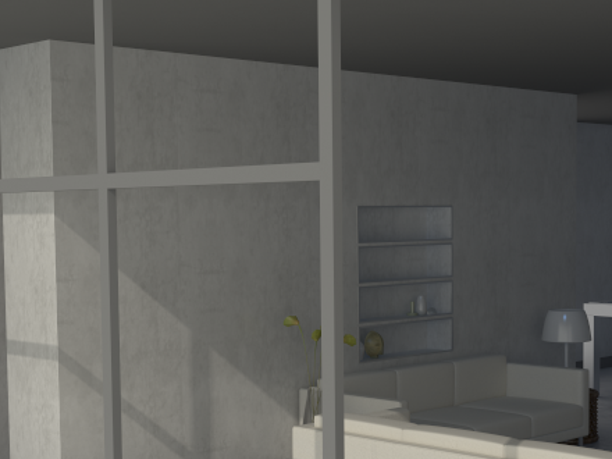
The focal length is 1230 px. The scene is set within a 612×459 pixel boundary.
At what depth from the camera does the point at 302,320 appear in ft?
24.2

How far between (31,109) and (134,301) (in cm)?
112

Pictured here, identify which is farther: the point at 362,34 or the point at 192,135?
the point at 192,135

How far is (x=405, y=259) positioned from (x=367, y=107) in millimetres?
1159

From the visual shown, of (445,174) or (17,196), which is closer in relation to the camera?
(17,196)

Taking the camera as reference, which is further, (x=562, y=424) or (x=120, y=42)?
(x=562, y=424)

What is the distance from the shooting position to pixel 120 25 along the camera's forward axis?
5.73 meters

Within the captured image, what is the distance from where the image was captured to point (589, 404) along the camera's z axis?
857 cm

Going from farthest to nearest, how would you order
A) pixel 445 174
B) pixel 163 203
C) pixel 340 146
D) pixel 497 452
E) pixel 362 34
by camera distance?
1. pixel 445 174
2. pixel 163 203
3. pixel 362 34
4. pixel 497 452
5. pixel 340 146

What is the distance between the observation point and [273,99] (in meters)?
7.20

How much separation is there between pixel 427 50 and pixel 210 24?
1501 mm

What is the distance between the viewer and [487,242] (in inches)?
340

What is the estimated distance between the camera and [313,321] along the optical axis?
7432mm

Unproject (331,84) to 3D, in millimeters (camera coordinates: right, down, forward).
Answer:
(68, -383, 3293)

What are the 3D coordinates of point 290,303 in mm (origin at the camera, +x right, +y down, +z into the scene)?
(-95, 442, 7295)

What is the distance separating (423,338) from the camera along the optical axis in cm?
848

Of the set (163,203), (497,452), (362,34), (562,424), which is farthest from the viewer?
(562,424)

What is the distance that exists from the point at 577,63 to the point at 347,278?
189cm

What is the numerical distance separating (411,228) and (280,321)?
1537 mm

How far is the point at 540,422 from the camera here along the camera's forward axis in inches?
301

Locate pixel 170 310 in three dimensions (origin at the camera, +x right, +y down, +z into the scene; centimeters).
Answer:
(-73, 44, 666)

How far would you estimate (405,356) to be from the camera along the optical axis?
8.02 m

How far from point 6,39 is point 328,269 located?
133 inches
